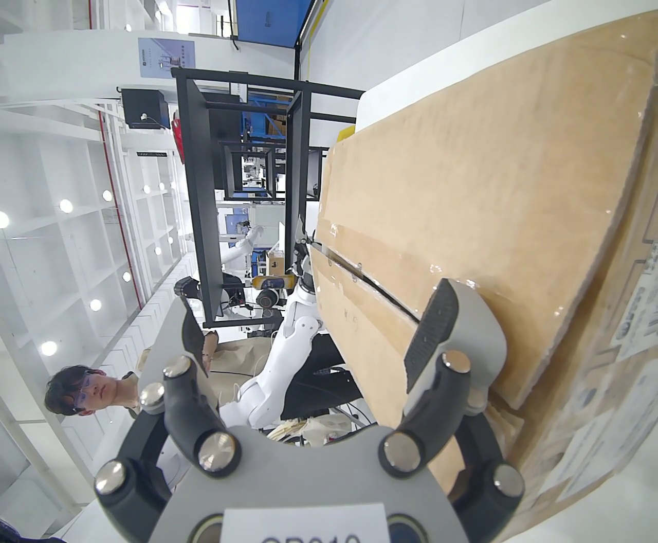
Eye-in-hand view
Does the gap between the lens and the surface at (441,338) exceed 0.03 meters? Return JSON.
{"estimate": true}
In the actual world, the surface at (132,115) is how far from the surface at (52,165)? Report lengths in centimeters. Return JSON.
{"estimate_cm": 123.7}
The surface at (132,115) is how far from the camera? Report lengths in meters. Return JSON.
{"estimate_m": 2.974}
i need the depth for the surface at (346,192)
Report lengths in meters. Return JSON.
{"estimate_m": 0.227}
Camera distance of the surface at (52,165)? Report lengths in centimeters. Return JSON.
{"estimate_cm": 295.5}
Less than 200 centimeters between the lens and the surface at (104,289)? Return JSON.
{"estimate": false}
